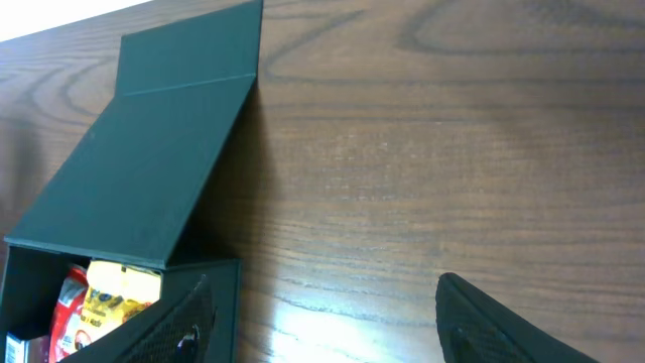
What's the range from the camera to the lid?
Options: 258 millimetres | 130 millimetres
258 millimetres

left or right of the gripper, the lid?
Options: right | left
left

